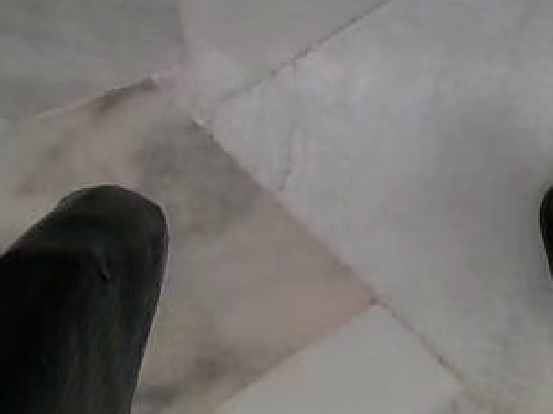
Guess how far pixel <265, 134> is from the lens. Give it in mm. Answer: About 670 millimeters.
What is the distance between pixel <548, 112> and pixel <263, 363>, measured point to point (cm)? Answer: roughly 34 centimeters
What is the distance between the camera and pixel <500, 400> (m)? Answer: 0.64 meters, roughly.
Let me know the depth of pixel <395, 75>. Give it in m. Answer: It's roughly 0.63 meters from the lens.
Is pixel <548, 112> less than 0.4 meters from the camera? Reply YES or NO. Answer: NO
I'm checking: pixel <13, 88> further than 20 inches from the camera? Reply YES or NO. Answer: YES
